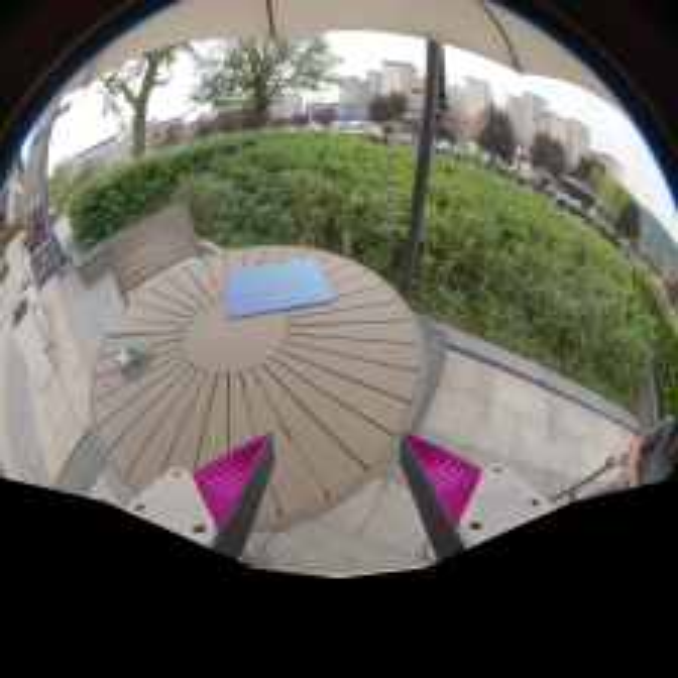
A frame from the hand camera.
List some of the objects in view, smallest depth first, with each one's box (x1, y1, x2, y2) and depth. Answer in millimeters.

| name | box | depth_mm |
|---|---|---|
| small green object | [118, 342, 151, 375] | 442 |
| blue rectangular board | [227, 260, 333, 321] | 671 |
| brown wooden chair | [103, 203, 221, 303] | 993 |
| green hedge | [70, 130, 657, 409] | 1452 |

